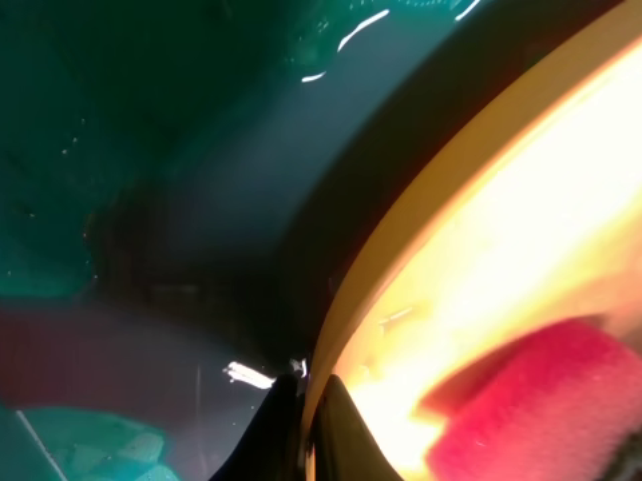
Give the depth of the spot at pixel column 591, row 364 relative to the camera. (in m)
around 0.112 m
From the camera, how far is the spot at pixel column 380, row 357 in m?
around 0.100 m
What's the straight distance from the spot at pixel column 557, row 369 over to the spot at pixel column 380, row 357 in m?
around 0.048 m
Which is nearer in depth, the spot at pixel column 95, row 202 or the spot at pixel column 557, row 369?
the spot at pixel column 95, row 202
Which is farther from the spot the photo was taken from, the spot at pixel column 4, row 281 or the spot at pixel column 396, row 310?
the spot at pixel column 396, row 310
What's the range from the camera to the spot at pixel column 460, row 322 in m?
around 0.100 m
